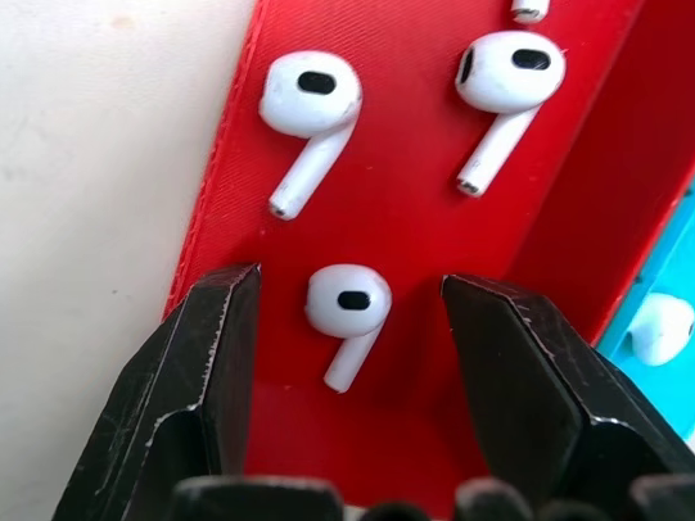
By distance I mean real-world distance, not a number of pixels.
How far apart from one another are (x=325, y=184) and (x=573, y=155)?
0.050 m

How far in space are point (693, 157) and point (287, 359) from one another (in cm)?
8.2

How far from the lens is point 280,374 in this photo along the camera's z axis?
0.366ft

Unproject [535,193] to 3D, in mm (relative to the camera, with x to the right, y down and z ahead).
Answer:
(39, -14, 107)

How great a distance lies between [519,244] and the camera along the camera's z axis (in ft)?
0.361

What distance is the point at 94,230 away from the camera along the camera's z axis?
0.097m

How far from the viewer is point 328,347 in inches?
4.37

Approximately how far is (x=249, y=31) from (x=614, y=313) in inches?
3.12

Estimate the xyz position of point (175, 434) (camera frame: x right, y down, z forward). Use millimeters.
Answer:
(-21, 21, 60)

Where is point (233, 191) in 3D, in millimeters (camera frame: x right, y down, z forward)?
(-22, -13, 97)

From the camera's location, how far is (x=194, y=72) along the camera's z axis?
9.1cm

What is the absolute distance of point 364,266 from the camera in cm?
10.6

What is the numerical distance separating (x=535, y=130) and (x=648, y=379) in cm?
7.1

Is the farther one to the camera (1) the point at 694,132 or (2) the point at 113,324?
(2) the point at 113,324

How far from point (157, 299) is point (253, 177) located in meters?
0.033

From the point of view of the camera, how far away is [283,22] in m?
0.089

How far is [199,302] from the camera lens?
8.4 cm

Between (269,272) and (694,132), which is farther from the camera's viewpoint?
(269,272)

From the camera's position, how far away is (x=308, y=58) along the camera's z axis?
3.32 inches
